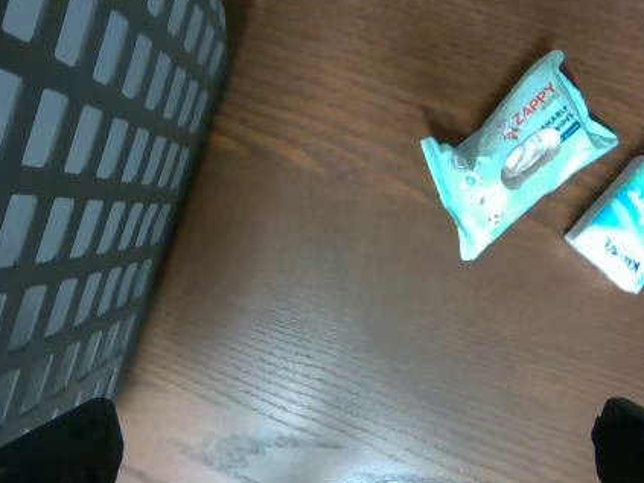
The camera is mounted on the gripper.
Give me the direct distance from point (478, 189) to point (299, 40). Answer in metres. roughly 0.163 m
How distant is point (536, 308) from point (591, 227), in metres? roughly 0.066 m
Depth of point (449, 11) from the viewer, in metres? roughly 0.333 m
I'd like to know the distance between point (449, 11) and point (637, 115). Answer in metres. roughly 0.143 m
Let me know the depth of point (591, 227). Answer in metres. roughly 0.295 m
